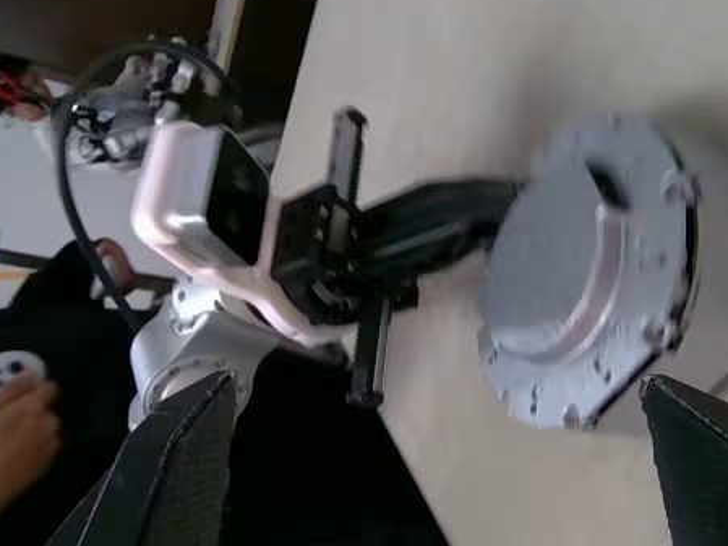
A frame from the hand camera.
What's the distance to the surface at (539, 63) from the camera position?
approx. 246mm
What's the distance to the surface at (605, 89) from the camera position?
approx. 210mm
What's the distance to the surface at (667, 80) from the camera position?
approx. 187mm
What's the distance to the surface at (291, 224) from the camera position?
approx. 233mm
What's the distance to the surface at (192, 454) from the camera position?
approx. 79mm
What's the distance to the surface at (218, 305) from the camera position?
approx. 313mm
